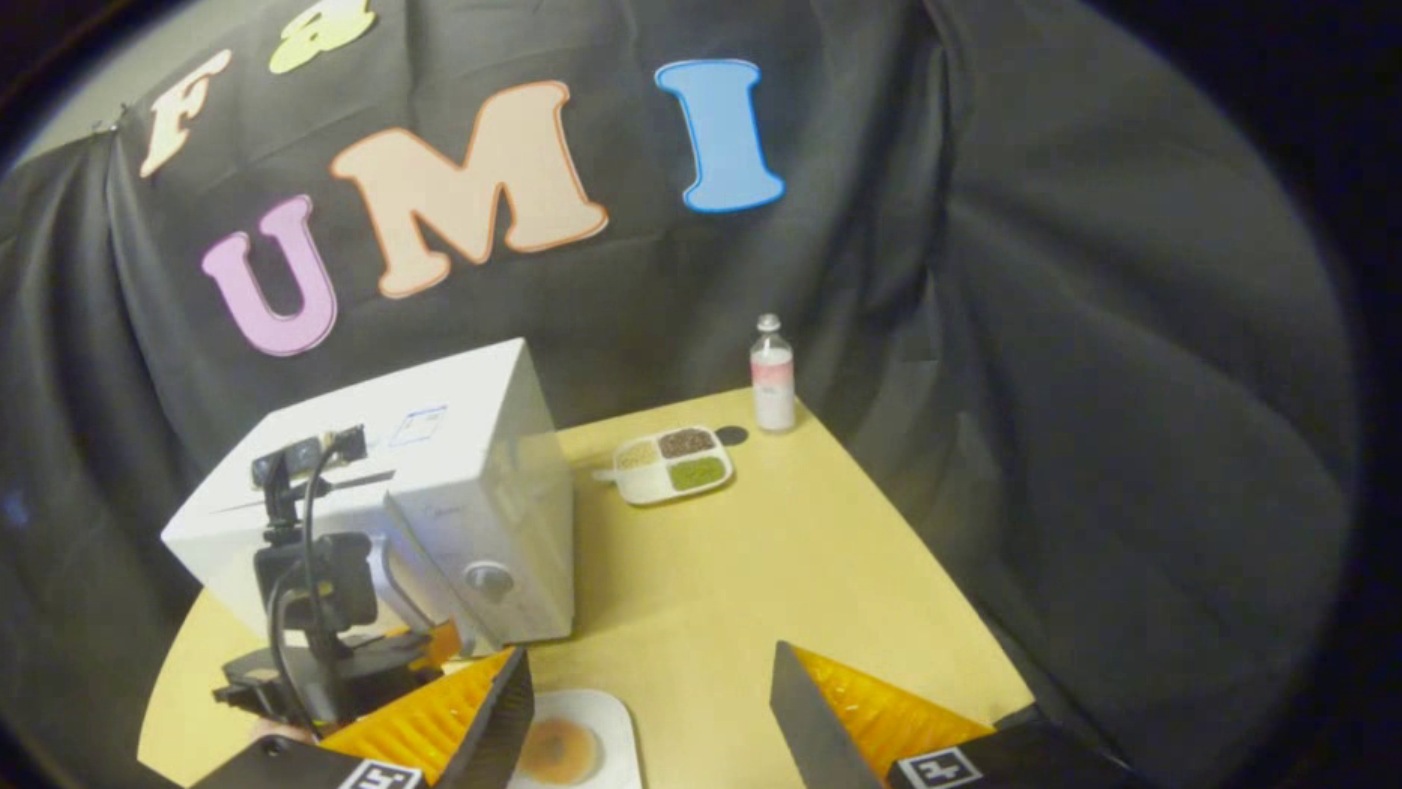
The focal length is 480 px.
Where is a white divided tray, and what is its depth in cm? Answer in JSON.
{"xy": [669, 462], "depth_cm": 69.6}
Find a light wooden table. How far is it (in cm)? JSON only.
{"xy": [792, 565], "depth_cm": 49.0}
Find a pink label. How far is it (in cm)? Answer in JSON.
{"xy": [773, 377], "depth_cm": 65.0}
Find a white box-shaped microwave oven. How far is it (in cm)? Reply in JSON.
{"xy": [460, 489], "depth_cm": 33.7}
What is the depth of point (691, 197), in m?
0.62
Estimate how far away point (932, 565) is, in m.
0.43
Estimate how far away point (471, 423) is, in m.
0.39
